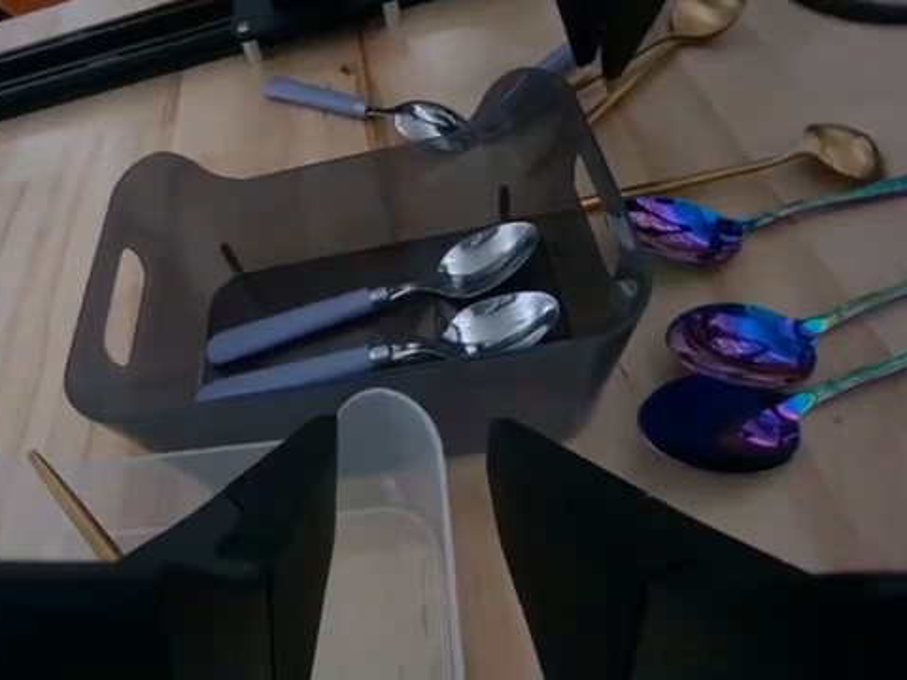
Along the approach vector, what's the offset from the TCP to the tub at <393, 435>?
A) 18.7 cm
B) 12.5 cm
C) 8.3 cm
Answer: C)
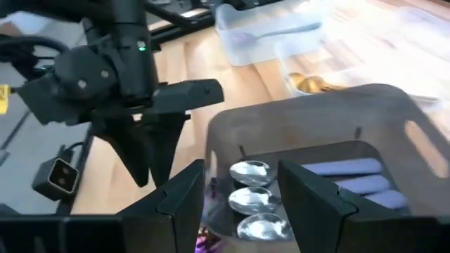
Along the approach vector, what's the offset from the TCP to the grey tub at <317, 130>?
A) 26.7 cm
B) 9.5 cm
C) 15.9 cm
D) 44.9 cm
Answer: C)
